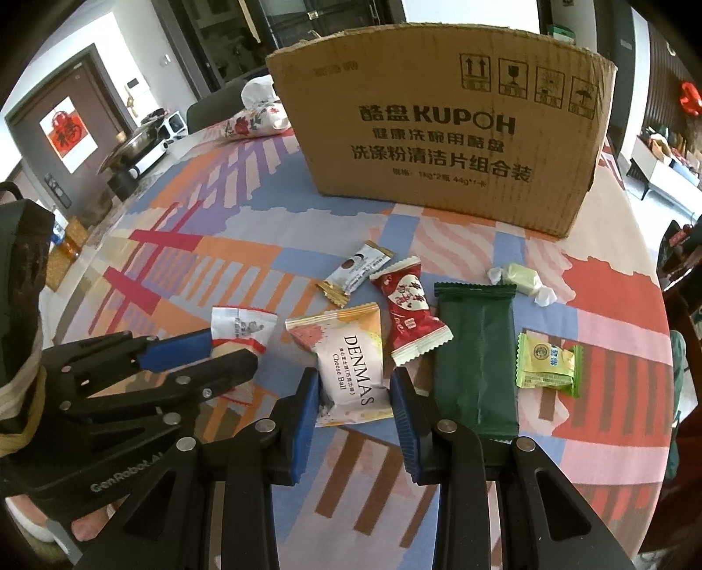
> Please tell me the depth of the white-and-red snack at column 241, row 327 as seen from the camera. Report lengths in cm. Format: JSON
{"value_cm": 15.3}
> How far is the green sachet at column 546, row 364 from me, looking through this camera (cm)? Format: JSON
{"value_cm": 11.7}
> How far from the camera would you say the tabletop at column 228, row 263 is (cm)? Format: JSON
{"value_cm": 23.3}
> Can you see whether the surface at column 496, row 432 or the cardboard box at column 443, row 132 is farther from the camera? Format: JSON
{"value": "cardboard box at column 443, row 132"}
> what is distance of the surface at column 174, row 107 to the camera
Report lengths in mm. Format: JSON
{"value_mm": 1392}
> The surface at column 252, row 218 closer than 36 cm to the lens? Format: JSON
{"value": true}
